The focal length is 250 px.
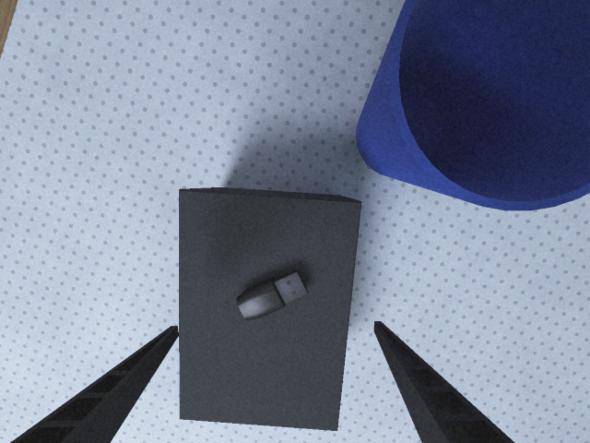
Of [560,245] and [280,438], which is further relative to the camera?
[280,438]

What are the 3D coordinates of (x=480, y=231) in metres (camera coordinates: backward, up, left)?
(-0.184, -0.007, -0.135)

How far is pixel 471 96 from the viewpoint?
0.141 metres

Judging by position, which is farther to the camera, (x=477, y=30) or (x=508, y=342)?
(x=508, y=342)

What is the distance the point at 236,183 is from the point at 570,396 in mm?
310

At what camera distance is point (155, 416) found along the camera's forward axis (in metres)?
0.212

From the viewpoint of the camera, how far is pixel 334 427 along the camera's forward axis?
0.440ft

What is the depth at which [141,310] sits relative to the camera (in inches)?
7.78

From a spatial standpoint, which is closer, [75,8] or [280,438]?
[75,8]

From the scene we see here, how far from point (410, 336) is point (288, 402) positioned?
4.47 inches

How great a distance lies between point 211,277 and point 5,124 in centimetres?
19.8

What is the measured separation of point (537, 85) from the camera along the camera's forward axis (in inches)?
4.29

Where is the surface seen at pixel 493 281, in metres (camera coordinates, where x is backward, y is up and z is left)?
(-0.189, -0.045, -0.148)

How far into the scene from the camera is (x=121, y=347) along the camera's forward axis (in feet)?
0.665

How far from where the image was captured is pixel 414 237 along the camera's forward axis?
185 mm

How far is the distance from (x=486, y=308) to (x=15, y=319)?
367 mm

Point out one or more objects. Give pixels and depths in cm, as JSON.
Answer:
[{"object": "plug", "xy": [271, 295], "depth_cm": 11.4}, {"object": "box", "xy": [283, 344], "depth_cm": 12.8}, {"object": "cup", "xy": [484, 101], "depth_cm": 13.5}]

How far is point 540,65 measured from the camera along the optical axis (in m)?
0.106
